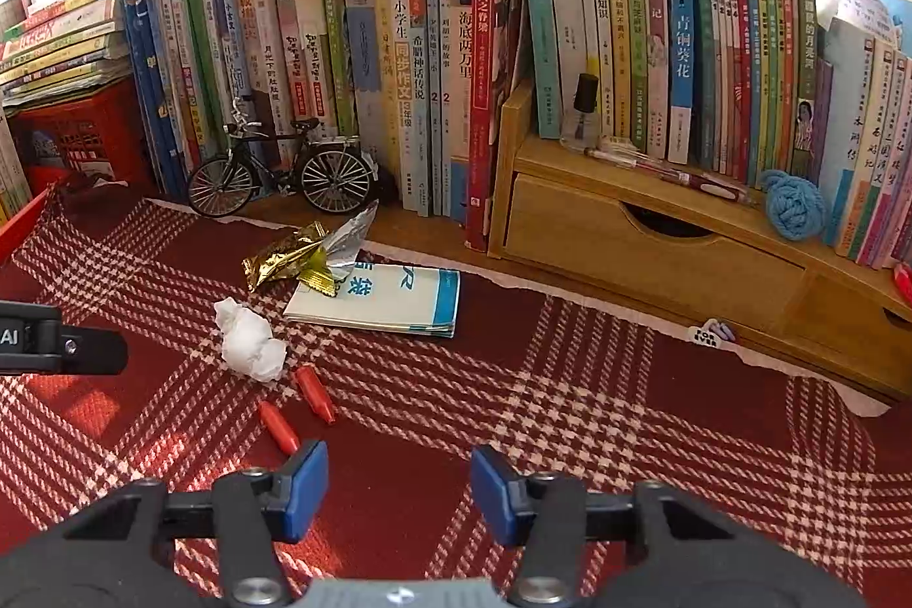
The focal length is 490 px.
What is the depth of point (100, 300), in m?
0.359
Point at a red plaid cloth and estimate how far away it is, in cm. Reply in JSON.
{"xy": [604, 388], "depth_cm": 29.4}
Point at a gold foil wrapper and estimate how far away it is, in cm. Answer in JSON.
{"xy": [303, 260], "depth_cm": 35.9}
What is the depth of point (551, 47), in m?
0.291
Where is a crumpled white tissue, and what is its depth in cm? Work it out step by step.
Pixel: (249, 342)
Opposite edges: (229, 369), (261, 316)
Span in the image = √((261 − 229)² + (369 − 316)²) = 62 px
True span ≈ 3.9 cm
Depth = focal length × true span ÷ span in the image = 490 × 3.9 ÷ 62 = 30.8 cm
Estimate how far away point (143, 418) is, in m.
0.285
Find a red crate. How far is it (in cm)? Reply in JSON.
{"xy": [79, 132], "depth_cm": 42.9}
